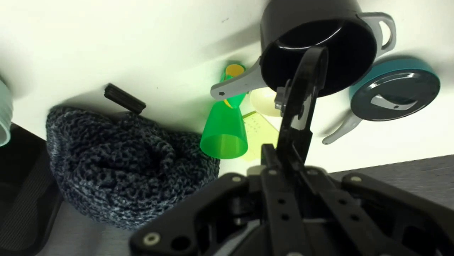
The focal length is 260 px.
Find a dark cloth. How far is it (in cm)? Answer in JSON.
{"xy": [131, 170], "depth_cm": 40.8}
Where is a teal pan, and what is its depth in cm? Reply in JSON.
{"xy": [393, 94], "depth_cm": 37.2}
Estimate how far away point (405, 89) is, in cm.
36.5
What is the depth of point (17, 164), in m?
1.43
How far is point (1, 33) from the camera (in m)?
0.36
